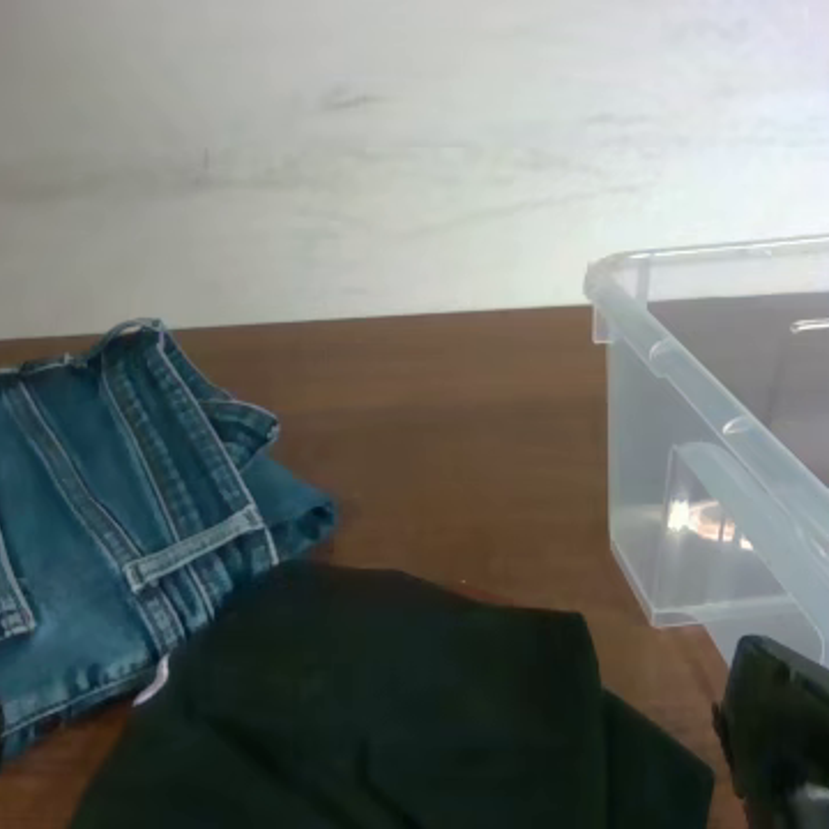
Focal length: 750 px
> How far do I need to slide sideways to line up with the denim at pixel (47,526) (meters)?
left by 0.144 meters
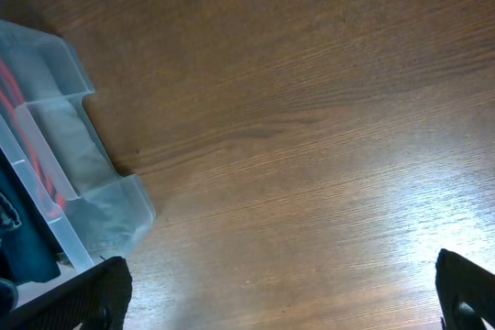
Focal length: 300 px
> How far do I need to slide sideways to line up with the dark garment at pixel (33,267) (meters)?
left by 0.239 meters
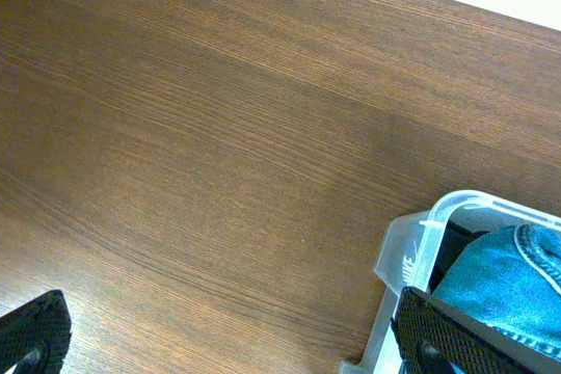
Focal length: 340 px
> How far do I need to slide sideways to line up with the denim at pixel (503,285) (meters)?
right by 0.194 meters
